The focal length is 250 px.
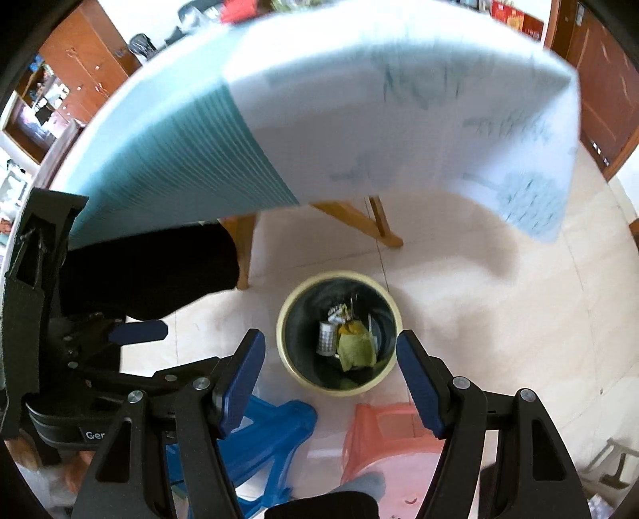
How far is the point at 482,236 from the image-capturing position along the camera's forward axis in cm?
76.7

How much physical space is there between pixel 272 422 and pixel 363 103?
2.234 feet

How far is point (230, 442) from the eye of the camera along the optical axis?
39.3 cm

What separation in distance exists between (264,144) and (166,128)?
7.3 cm

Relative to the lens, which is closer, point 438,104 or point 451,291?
point 438,104

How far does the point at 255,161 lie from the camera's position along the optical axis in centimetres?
16.8

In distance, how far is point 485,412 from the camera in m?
0.059

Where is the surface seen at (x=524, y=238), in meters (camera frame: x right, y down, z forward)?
(0.766, -0.129, 0.727)

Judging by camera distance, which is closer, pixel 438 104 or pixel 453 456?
pixel 453 456

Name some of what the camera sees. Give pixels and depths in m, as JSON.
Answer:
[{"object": "bin", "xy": [286, 319], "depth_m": 0.541}, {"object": "table", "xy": [359, 100], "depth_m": 0.127}, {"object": "trash", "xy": [352, 345], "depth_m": 0.689}]

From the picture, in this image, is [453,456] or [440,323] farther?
[440,323]

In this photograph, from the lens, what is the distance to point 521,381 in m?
0.591

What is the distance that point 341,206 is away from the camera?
519 mm

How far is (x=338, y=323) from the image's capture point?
0.699m

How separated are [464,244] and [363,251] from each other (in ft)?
1.206

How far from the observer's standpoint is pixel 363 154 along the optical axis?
0.598 feet

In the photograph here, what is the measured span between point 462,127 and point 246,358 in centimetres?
21.7

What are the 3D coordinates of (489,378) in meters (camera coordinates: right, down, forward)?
(0.530, 0.355, 0.627)
